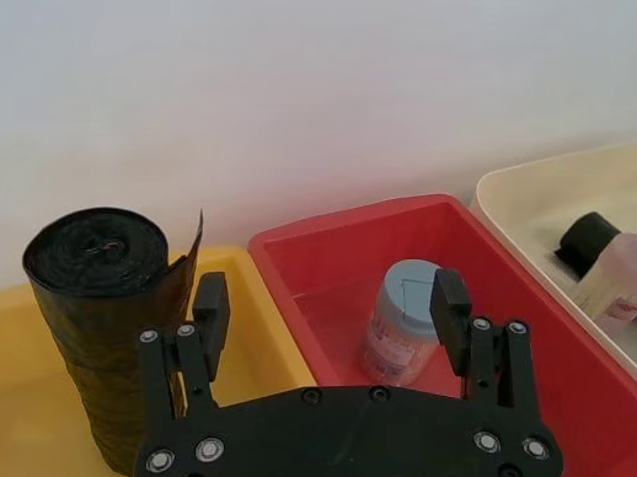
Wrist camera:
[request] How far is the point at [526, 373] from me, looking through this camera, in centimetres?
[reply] 13.8 cm
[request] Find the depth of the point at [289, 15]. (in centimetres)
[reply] 28.1 cm
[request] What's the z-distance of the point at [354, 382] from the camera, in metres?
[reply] 0.353 m
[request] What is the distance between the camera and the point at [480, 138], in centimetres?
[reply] 44.6 cm
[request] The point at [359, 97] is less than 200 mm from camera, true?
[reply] No
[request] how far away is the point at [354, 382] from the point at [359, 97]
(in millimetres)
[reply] 207 mm
